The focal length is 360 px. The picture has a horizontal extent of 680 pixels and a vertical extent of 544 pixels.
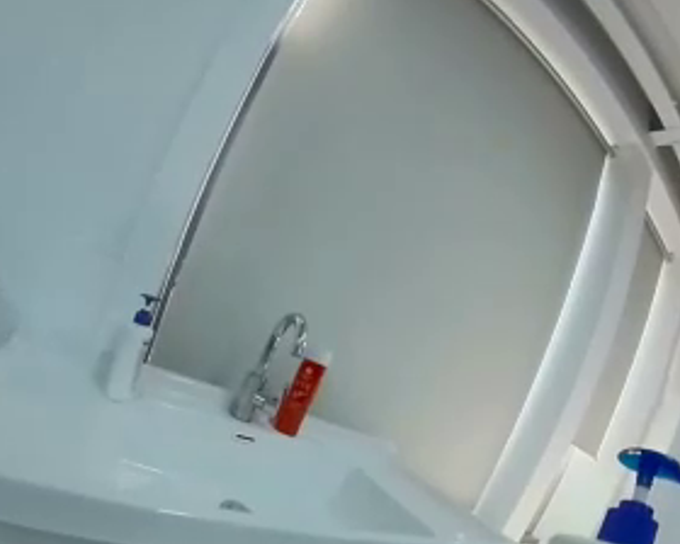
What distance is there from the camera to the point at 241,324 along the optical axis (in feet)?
3.14

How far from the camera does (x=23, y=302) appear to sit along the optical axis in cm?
59.1

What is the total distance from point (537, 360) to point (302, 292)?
49.39 inches

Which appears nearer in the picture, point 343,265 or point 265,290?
point 265,290

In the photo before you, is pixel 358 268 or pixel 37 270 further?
pixel 358 268

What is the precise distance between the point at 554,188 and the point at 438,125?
0.73 metres

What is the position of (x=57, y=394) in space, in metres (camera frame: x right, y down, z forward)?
(-0.446, 0.163, 0.454)

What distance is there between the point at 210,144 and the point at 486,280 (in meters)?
1.09

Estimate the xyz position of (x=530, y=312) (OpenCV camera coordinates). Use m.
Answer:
(0.845, 0.136, 1.596)

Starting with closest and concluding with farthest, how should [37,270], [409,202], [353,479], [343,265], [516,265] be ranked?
1. [37,270]
2. [353,479]
3. [343,265]
4. [409,202]
5. [516,265]

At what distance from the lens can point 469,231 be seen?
4.527ft

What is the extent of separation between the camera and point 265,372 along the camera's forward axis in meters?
0.76

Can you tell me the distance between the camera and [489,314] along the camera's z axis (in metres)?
1.45

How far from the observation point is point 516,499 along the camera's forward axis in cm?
140.5

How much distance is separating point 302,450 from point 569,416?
1399 millimetres

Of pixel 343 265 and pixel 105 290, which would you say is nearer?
pixel 105 290

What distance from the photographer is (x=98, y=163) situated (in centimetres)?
68.7

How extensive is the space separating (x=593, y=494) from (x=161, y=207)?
114.36 inches

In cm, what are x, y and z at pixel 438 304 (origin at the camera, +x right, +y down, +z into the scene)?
(34.5, 10.5, 130.9)

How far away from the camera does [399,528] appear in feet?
2.01

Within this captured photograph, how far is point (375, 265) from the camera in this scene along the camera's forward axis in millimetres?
1172

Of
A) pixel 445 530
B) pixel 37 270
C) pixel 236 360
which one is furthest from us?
pixel 236 360

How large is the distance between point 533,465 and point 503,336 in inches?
24.29
